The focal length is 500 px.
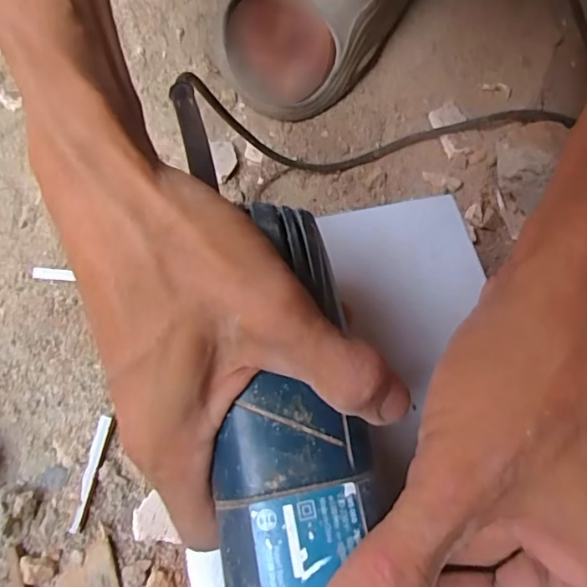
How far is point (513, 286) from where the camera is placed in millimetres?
155

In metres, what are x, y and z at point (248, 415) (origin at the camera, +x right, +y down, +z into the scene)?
(-0.015, 0.041, 0.171)

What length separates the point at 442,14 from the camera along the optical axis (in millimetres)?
438

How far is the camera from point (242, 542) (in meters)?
0.162

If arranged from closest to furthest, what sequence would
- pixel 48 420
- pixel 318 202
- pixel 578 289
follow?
pixel 578 289 < pixel 48 420 < pixel 318 202

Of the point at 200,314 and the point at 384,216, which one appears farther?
the point at 384,216

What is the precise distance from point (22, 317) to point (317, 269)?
0.257 m

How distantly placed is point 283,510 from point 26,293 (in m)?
0.278

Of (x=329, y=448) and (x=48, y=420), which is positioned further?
(x=48, y=420)

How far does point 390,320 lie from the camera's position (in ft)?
0.847

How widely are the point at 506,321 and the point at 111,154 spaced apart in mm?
130

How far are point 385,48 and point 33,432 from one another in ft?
1.313

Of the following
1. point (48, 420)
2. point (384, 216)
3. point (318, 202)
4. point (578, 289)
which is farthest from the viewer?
point (318, 202)

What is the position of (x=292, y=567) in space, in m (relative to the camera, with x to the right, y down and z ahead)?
(0.000, 0.085, 0.157)

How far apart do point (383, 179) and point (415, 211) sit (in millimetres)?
113

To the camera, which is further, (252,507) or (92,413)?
(92,413)

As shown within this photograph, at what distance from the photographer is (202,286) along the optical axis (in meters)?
0.154

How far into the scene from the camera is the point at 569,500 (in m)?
0.142

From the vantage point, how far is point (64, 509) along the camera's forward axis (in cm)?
30.8

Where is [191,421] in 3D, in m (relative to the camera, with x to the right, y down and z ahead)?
(-0.034, 0.042, 0.165)

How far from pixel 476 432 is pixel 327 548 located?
60 millimetres

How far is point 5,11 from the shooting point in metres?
0.176

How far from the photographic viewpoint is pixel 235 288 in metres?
0.154
